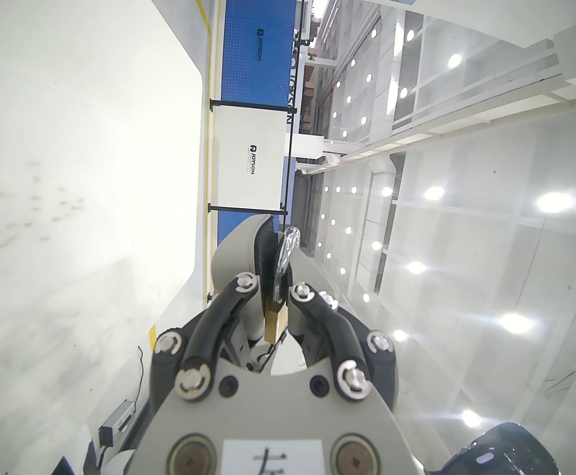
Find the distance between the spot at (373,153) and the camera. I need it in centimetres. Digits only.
550.6
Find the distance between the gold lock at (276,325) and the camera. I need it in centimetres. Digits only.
11.9
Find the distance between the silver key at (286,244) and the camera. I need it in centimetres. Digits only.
11.8
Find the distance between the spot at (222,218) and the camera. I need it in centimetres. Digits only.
328.7
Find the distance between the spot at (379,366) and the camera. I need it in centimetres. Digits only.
6.9
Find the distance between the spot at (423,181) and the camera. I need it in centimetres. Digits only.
447.3
